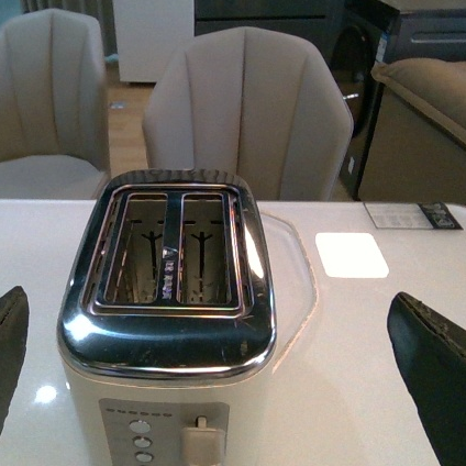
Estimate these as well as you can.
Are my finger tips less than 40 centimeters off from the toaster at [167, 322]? Yes.
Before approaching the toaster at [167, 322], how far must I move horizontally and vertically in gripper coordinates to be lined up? Left: 1.1 centimeters, down: 14.1 centimeters.
